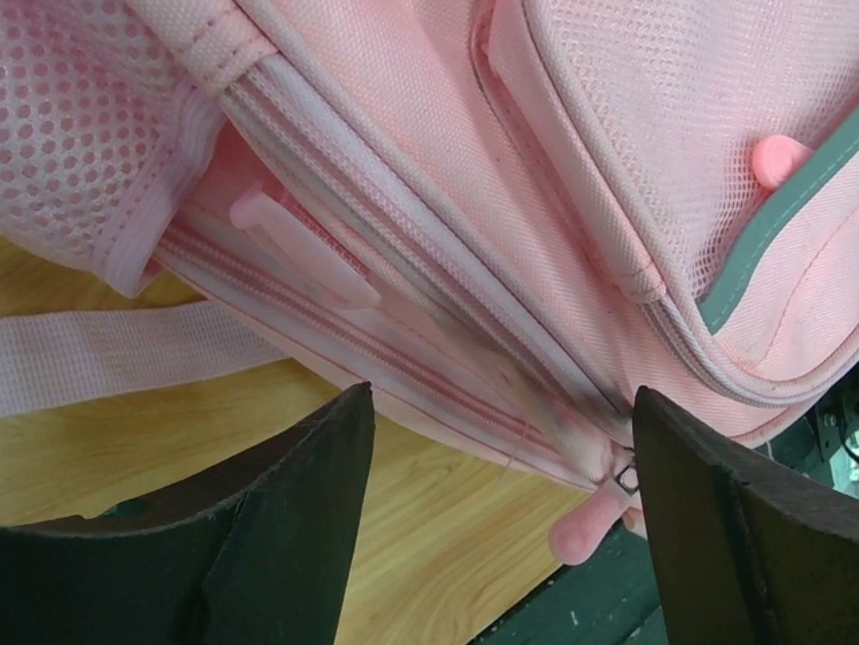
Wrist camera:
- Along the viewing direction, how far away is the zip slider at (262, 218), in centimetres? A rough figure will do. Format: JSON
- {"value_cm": 12}
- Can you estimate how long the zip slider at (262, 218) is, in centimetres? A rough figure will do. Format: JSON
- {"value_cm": 3}
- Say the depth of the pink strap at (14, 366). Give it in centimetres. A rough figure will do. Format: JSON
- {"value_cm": 16}
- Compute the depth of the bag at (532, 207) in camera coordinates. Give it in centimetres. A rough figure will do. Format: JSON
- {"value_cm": 12}
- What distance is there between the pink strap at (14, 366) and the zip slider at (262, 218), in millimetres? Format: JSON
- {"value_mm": 103}
